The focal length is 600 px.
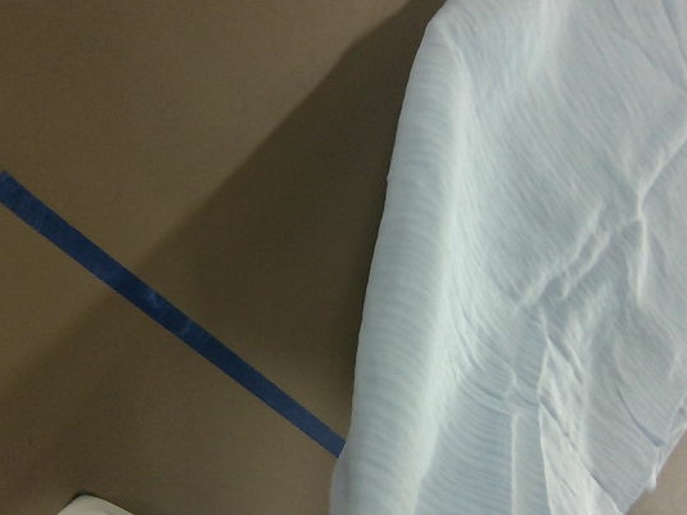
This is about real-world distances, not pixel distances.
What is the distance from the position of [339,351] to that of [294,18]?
0.524 feet

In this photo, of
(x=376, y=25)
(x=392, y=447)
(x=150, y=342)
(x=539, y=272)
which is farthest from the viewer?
(x=539, y=272)

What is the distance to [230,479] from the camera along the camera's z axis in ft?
0.940

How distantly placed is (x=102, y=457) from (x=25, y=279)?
8.5cm

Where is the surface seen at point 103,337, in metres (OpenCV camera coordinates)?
(-0.101, 0.034, 0.249)

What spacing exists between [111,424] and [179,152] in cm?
12.2

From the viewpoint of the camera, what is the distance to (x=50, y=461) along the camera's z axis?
0.805 ft

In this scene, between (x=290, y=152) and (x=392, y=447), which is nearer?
(x=392, y=447)

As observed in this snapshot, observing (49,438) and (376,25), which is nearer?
(49,438)

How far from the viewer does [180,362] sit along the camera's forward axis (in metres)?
0.266

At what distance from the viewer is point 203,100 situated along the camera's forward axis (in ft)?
0.841

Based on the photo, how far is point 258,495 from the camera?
0.295m

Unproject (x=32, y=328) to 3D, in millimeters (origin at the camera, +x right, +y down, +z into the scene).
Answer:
(-125, 28, 236)

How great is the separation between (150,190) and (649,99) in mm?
307

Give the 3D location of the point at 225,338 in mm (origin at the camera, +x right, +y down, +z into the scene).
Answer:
(-55, 38, 275)

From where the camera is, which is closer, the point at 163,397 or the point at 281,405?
the point at 163,397

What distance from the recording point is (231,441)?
284 mm

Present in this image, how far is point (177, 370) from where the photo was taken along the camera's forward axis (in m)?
0.266

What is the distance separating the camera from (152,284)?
0.839 ft

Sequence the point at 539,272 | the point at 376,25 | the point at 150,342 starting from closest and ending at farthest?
the point at 150,342 < the point at 376,25 < the point at 539,272

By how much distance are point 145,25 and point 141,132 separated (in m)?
0.042

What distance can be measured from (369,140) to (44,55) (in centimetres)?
14.4

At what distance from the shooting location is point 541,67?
0.331 metres
